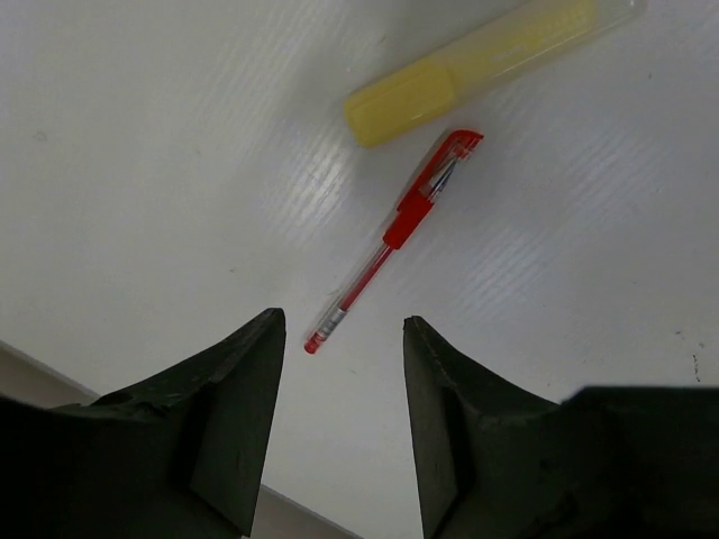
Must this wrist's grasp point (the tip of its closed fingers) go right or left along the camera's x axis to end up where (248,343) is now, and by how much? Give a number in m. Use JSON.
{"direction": "left", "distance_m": 0.022}

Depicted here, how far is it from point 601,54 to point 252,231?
0.582 feet

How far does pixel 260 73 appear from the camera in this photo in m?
0.20

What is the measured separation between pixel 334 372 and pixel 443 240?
0.11 m

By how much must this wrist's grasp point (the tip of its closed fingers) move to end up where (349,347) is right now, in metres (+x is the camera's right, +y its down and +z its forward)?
(0.000, 0.027, 0.113)

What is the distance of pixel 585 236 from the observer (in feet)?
0.70

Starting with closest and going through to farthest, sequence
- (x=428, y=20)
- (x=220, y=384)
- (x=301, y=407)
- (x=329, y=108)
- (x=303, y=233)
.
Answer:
1. (x=220, y=384)
2. (x=428, y=20)
3. (x=329, y=108)
4. (x=303, y=233)
5. (x=301, y=407)

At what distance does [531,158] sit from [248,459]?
0.17m

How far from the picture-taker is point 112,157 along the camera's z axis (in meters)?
0.22

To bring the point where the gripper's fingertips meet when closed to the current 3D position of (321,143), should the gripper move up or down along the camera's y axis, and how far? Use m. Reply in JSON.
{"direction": "up", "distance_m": 0.078}

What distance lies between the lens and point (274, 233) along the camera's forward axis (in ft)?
0.76

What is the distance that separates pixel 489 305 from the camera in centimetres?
23.8

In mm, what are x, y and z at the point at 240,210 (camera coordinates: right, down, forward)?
(-61, -33, 228)

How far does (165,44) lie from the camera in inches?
7.63

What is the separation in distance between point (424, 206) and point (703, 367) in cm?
18.3

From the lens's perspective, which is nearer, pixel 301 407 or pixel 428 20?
pixel 428 20

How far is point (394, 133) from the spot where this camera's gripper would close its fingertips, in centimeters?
8.8

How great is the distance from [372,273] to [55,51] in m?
0.18

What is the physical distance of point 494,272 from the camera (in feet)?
0.75

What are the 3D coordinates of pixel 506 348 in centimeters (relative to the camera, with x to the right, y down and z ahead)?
(8.3, 4.3, 25.0)

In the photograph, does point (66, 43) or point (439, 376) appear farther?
point (66, 43)

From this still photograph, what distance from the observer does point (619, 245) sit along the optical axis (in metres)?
0.21

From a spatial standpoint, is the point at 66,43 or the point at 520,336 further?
the point at 520,336

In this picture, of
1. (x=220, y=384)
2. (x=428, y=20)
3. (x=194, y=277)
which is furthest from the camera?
(x=194, y=277)

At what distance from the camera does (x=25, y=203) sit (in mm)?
242

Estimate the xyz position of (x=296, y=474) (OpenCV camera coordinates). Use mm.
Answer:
(-47, 149, 326)

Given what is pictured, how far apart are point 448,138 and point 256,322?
0.12 m
